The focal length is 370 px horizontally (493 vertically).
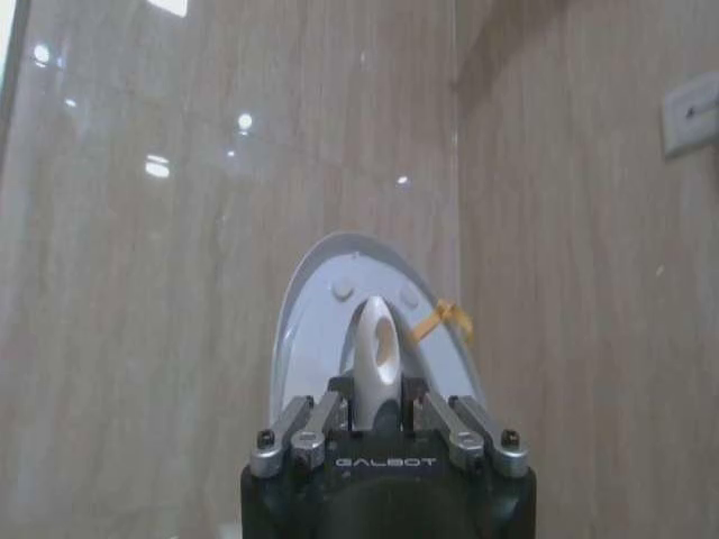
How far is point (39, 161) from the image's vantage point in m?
0.635

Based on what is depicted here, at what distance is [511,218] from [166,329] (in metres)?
0.844

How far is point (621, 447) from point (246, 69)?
3.265ft

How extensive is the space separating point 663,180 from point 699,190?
0.187 ft

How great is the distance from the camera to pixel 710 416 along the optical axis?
1.892 ft

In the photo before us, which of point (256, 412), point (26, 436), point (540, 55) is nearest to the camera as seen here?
point (26, 436)

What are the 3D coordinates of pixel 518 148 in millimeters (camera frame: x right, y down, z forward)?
(429, -256, 973)

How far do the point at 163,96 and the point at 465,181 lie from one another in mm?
838

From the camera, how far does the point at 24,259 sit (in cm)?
59.8

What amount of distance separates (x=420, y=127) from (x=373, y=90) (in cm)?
17.5

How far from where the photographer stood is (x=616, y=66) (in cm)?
76.2

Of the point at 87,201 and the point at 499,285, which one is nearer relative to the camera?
the point at 87,201

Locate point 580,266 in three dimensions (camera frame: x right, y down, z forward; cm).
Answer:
(48.6, -1.4, 79.2)

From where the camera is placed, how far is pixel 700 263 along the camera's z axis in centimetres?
60.8

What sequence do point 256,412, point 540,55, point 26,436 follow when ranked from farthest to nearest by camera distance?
point 540,55, point 256,412, point 26,436

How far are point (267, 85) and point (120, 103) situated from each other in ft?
1.015

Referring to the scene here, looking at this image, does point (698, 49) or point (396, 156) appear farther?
point (396, 156)

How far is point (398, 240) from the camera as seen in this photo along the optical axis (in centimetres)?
100.2

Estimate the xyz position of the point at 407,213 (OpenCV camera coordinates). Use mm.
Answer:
(134, -131, 1033)

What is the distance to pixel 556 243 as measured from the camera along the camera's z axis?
0.848 m

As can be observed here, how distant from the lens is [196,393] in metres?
0.680

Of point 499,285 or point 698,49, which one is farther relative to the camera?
point 499,285

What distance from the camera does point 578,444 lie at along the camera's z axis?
75.5cm
